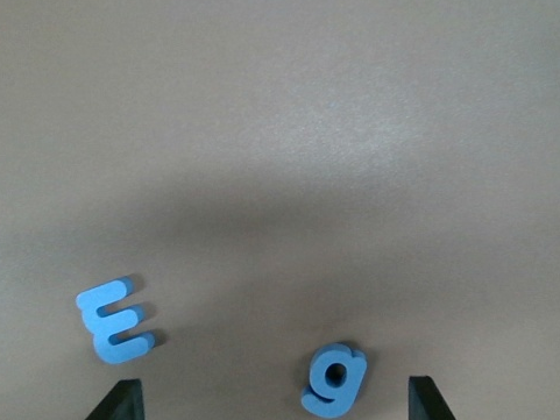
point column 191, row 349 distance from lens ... 8in
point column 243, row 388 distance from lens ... 8in
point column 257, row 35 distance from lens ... 8in
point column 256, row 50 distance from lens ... 8in
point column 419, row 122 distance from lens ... 8in
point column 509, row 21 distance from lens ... 8in
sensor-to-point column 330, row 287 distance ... 8in
